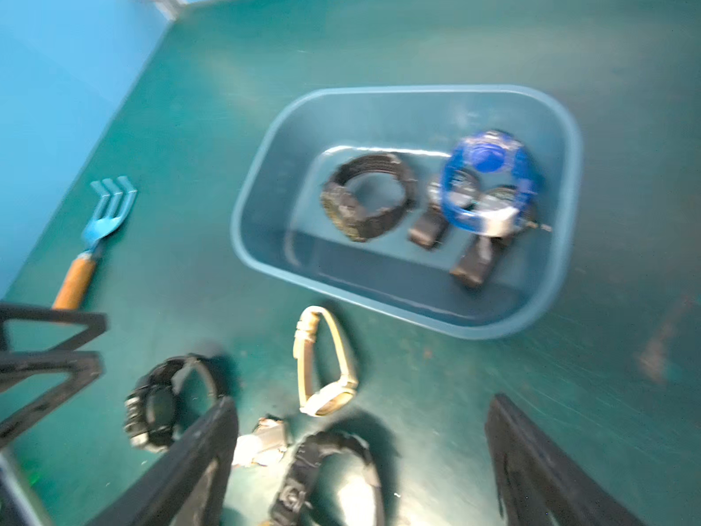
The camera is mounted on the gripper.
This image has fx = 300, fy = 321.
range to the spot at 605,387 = 18.9 centimetres.
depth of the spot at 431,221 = 24.3 centimetres.
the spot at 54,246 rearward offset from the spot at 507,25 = 18.7 centimetres.
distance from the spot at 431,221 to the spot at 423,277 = 4.4 centimetres.
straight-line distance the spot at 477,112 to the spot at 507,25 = 15.3 centimetres.
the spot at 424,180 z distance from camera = 27.7 centimetres.
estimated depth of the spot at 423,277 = 25.1 centimetres.
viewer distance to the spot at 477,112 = 22.8 centimetres.
